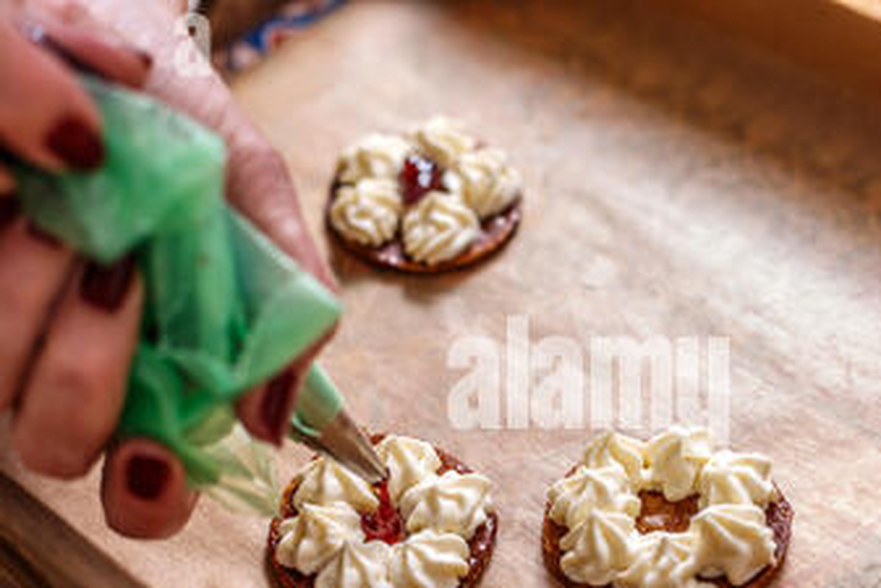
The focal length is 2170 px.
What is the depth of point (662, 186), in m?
0.578
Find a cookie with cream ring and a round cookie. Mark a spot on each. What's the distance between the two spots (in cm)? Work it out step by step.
Cookie with cream ring: at (665, 529), depth ≈ 49.3 cm
Round cookie: at (670, 523), depth ≈ 49.4 cm
Gap in the image plane ≈ 0.2 cm
Depth gap = 49.4 - 49.3 = 0.1 cm
Total distance = √(gap in the image plane² + depth gap²) = √(0.2² + 0.1²) = 0.2 cm
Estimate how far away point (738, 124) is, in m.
0.592
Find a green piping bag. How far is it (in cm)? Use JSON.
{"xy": [189, 280], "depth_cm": 39.7}
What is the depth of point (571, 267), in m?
0.558
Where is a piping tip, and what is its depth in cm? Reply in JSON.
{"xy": [346, 448], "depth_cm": 46.7}
